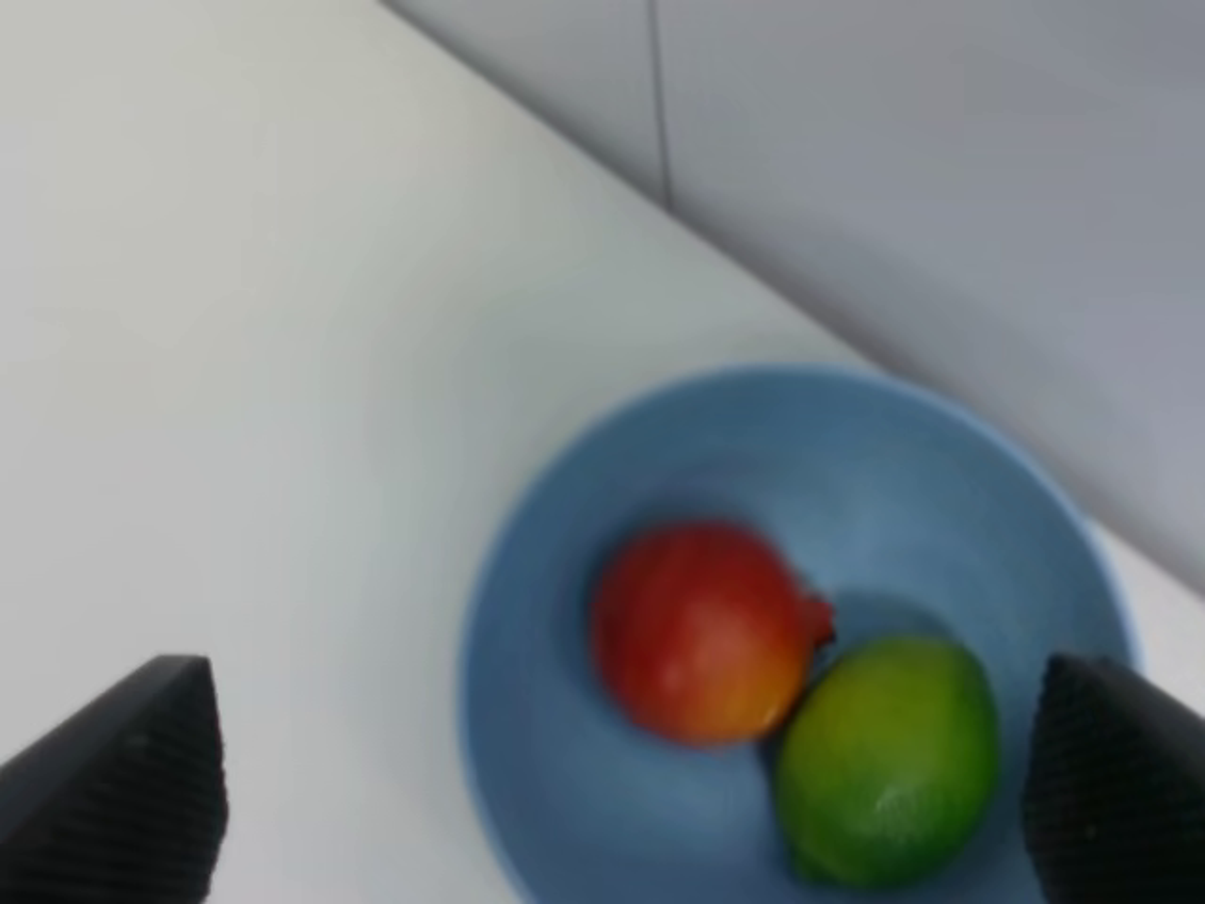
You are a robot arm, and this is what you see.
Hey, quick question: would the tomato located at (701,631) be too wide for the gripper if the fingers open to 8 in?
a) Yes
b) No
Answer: b)
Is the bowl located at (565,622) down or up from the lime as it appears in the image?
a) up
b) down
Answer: a)
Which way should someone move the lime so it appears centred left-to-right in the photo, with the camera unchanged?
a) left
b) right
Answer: a)
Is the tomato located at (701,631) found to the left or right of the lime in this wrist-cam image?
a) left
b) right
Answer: a)
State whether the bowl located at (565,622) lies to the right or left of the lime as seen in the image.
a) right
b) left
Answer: b)
